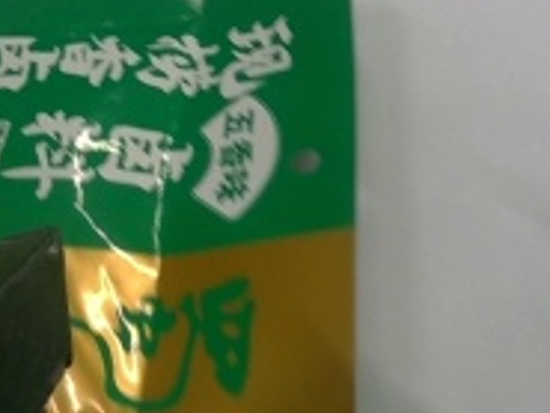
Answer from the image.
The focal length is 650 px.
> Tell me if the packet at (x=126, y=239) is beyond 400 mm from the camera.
no
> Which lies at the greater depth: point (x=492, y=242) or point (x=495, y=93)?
point (x=495, y=93)
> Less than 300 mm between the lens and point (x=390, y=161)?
yes
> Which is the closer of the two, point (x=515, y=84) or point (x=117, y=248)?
point (x=117, y=248)
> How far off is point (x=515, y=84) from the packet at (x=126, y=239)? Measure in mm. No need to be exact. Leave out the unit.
129
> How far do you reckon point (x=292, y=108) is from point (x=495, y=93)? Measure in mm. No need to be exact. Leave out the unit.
69
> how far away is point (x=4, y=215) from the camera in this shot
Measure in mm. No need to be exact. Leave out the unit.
173
